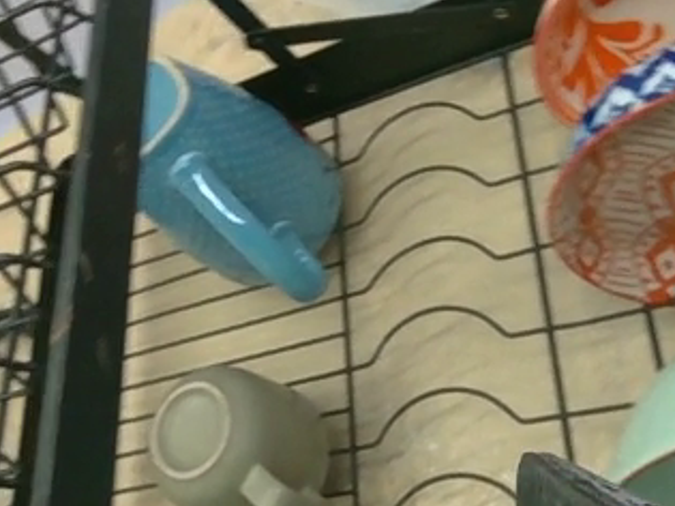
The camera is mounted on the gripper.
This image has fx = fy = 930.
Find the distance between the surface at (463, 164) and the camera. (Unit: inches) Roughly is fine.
The surface at (463, 164) sits about 17 in away.
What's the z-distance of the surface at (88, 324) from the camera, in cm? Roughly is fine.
18 cm from the camera.
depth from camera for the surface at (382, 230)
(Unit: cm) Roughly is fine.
43 cm, roughly.
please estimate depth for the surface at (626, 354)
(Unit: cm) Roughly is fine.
It's 36 cm away.
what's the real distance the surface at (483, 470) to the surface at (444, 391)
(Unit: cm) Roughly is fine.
roughly 4 cm
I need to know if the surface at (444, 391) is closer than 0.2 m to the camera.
No.
